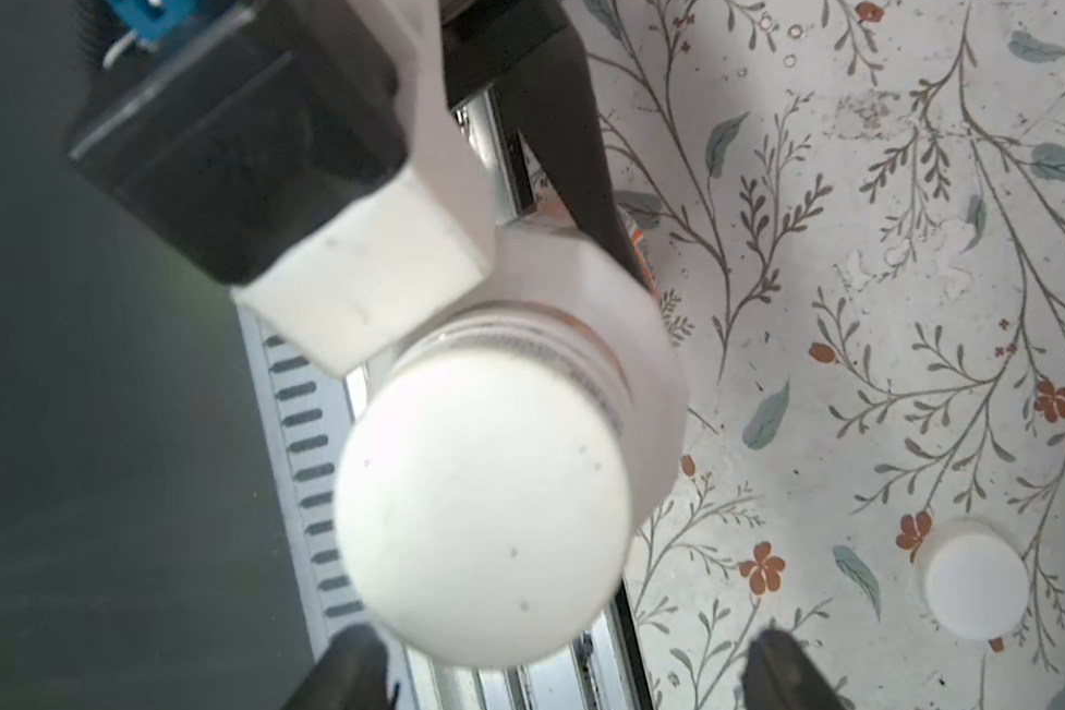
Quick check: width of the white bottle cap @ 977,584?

Approx. 4.0 cm.

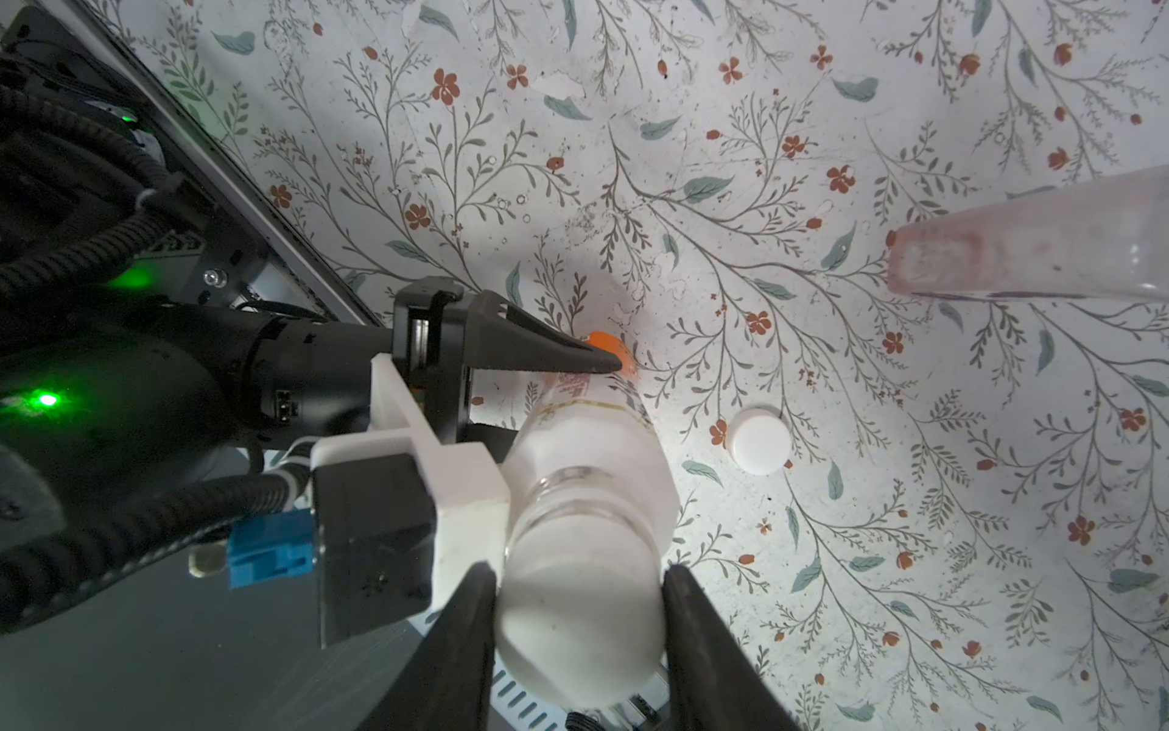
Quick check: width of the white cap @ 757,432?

Approx. 3.9 cm.

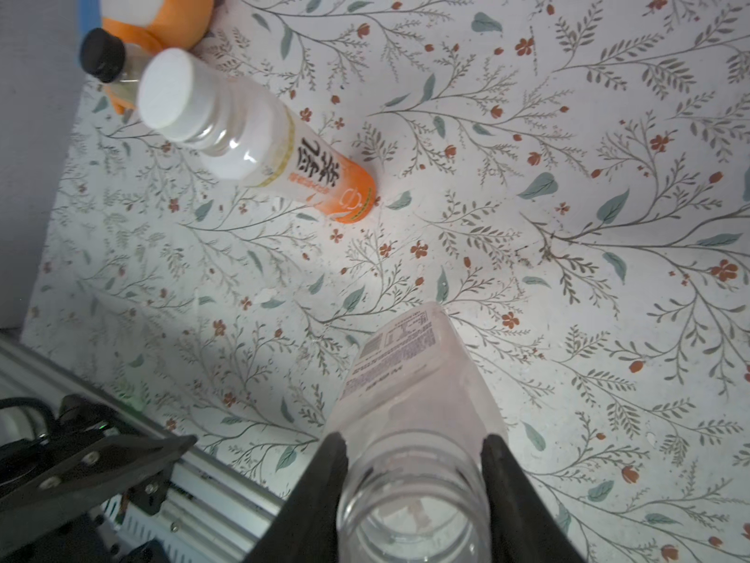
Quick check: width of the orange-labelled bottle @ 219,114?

Approx. 5.3 cm.

